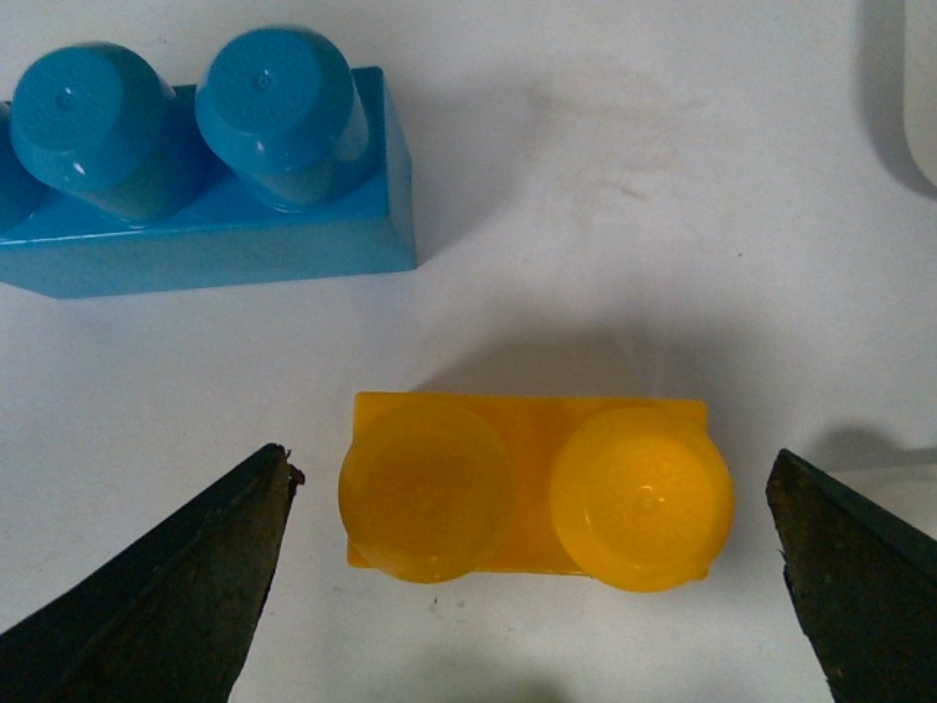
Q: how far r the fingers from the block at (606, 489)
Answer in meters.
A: 0.020 meters
